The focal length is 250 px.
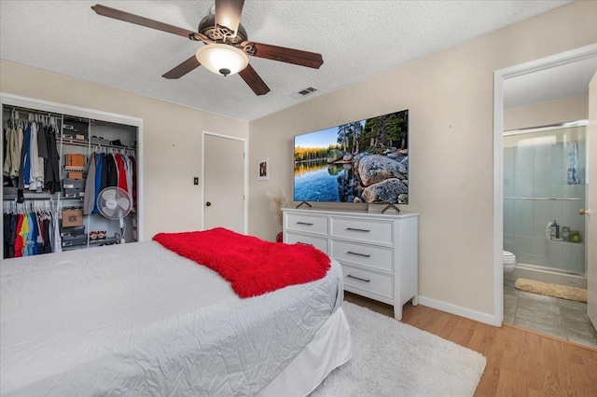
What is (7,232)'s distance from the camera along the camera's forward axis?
99.7 inches

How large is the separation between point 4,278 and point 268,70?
8.13 ft

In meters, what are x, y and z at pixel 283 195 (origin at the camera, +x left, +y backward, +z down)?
(0.23, -3.70, -0.05)

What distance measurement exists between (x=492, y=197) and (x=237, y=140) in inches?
141

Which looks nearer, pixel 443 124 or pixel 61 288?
pixel 61 288

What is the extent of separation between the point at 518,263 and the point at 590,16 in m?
2.81

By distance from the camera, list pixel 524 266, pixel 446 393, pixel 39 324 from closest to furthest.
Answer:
pixel 39 324 < pixel 446 393 < pixel 524 266

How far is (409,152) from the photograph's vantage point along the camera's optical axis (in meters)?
2.45

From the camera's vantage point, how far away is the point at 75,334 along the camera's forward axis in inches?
28.4

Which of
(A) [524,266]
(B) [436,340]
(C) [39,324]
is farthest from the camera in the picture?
(A) [524,266]

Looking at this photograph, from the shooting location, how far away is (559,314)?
2180mm

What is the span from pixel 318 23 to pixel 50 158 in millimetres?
3137

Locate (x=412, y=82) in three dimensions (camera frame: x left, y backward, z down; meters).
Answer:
(-1.12, -2.45, -1.14)

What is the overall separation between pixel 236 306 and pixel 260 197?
10.7ft

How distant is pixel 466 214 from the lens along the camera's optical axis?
7.06ft

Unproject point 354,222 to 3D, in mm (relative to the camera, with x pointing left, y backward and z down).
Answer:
(-521, -2354, 223)

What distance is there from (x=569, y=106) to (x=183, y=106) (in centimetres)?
495

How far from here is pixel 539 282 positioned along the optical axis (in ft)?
9.71

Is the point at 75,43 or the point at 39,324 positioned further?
the point at 75,43

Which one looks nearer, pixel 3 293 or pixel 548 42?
pixel 3 293

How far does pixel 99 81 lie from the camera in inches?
113

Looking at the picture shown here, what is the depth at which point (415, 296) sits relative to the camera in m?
2.39

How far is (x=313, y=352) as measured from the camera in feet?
4.14
